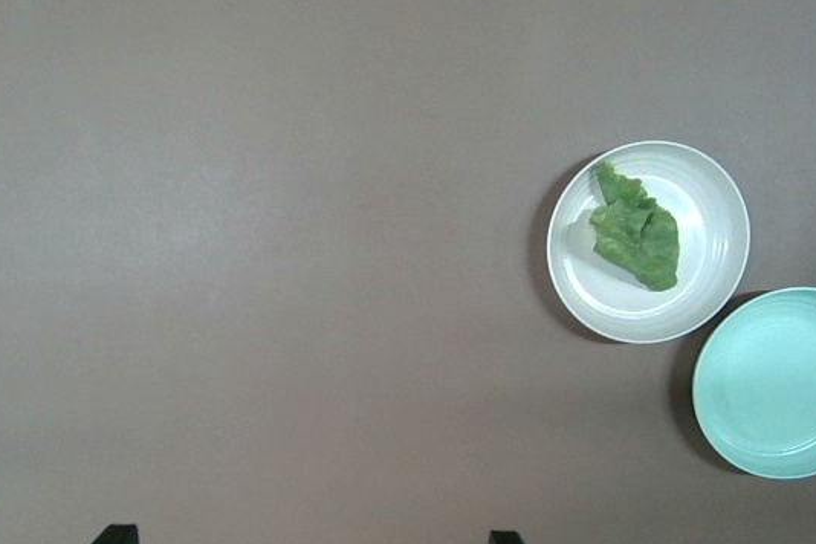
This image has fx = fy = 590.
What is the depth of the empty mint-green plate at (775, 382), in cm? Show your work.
Physical size ≈ 19.1 cm
Edges: (763, 294), (763, 476)
Apparent size = 476 - 294 = 182 px
Distance = focal length * physical size / apparent size = 590 * 19.1 / 182 = 61.9 cm
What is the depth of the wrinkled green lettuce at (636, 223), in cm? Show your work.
Physical size ≈ 7.8 cm
Edges: (611, 262), (654, 198)
Apparent size = sqrt((654 - 611)^2 + (262 - 198)^2) = 77 px
Distance = focal length * physical size / apparent size = 590 * 7.8 / 77 = 59.8 cm
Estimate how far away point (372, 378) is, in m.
0.63
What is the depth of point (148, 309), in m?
0.63
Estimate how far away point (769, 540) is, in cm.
64.2
